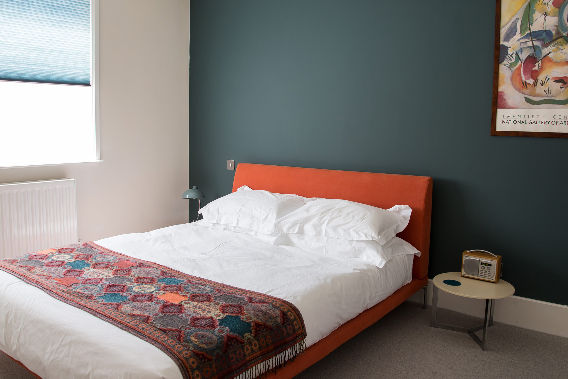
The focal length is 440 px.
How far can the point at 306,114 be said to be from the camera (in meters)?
3.82

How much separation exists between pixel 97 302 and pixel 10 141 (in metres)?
2.11

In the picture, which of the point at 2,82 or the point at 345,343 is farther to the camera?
the point at 2,82

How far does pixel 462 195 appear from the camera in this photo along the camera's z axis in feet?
10.1

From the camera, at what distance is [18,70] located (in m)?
3.41

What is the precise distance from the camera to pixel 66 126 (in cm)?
378

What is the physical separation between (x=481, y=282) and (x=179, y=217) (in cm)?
306

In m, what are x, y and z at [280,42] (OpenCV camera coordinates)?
(-0.03, -1.31, 3.92)

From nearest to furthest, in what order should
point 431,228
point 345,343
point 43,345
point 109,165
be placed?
1. point 43,345
2. point 345,343
3. point 431,228
4. point 109,165

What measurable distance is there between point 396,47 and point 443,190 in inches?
43.8

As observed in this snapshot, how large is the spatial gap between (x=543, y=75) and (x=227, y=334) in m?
2.43

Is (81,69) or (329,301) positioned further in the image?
(81,69)

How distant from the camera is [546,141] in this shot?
2754mm

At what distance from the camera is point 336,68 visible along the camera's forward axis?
11.8ft

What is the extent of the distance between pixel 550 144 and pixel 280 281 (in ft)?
6.20

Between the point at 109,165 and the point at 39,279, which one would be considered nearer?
the point at 39,279

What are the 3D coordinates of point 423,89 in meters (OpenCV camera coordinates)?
(1.01, -0.73, 3.17)

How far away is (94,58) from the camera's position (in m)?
3.80

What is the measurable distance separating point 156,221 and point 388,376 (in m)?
2.91

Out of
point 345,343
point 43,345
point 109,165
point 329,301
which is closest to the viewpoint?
point 43,345

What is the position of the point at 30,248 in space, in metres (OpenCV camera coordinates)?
(-1.97, 0.45, 3.49)

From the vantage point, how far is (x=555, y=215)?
2.77 m

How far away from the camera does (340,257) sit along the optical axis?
285 cm
